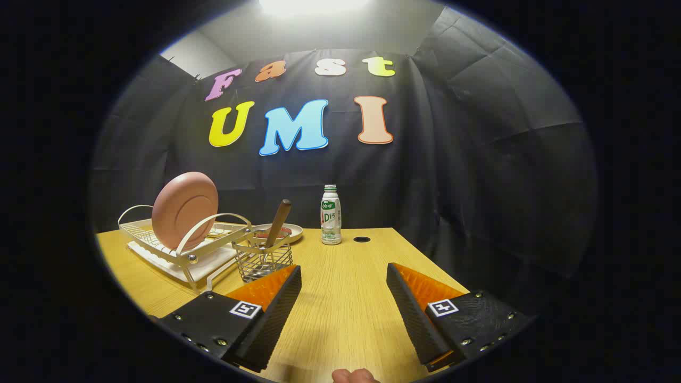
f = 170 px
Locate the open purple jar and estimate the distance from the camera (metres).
not in frame
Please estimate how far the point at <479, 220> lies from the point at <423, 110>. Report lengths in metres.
0.654
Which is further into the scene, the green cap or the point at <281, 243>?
green cap
